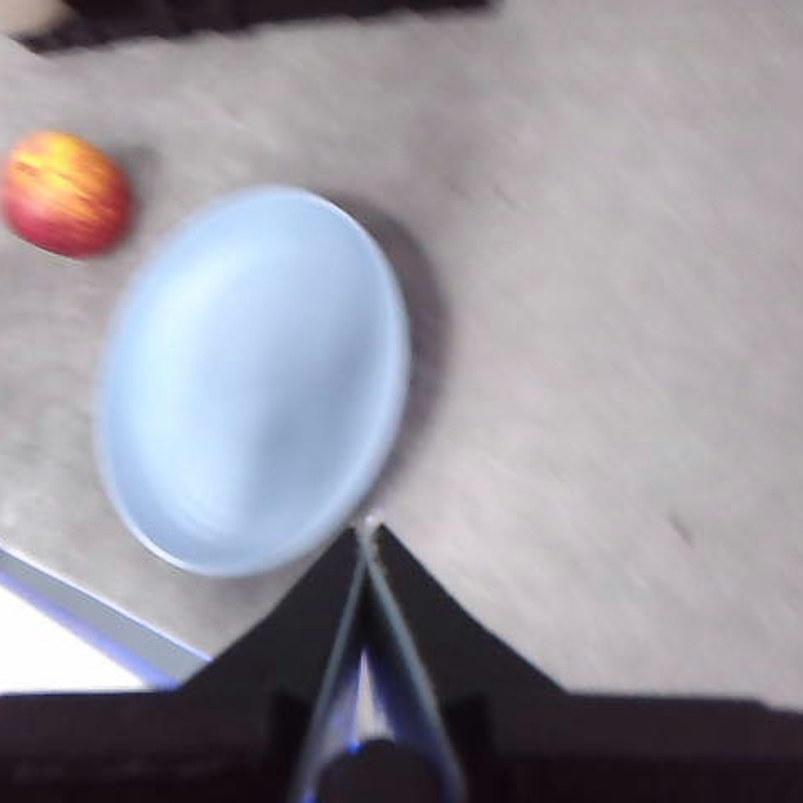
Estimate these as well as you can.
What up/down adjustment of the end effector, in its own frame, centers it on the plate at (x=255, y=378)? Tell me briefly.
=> Move 6.6 cm down.
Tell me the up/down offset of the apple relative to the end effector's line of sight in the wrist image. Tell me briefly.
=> Approximately 2.3 cm up.
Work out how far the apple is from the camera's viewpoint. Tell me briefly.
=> I'd say 44.8 cm.
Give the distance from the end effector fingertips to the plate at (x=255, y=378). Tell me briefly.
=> The gap is 28.8 cm.
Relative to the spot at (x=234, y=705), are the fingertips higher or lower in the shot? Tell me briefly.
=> In the shot, the fingertips appear higher than the spot at (x=234, y=705).
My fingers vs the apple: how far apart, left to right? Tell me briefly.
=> Maybe 18.0 cm left.
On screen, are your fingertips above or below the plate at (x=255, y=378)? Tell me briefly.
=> The fingertips appear below the plate at (x=255, y=378) in the shot.
